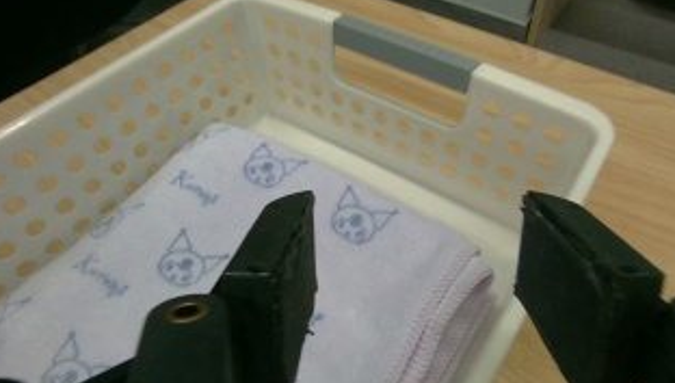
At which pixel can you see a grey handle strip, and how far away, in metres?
(407,55), 0.222 metres

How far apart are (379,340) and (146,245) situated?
120 millimetres

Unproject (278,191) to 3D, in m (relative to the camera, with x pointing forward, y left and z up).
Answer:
(0.237, 0.029, 0.000)

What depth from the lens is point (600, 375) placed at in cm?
6.8

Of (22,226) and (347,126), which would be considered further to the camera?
(347,126)

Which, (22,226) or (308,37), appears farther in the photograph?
(308,37)

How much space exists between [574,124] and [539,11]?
1.23m

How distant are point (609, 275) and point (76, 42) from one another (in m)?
1.17

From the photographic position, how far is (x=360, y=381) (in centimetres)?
19.0

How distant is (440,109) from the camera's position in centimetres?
31.7

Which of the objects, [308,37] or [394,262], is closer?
[394,262]

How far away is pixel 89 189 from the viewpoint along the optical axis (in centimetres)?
24.2

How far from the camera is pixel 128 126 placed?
0.806 ft

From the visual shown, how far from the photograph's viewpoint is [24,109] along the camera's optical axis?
34.8 centimetres

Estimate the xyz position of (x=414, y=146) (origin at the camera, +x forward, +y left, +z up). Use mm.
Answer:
(253, -42, 25)

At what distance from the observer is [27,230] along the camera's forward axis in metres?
0.23

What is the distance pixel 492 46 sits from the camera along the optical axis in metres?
0.36

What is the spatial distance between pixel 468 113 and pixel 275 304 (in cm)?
17.0
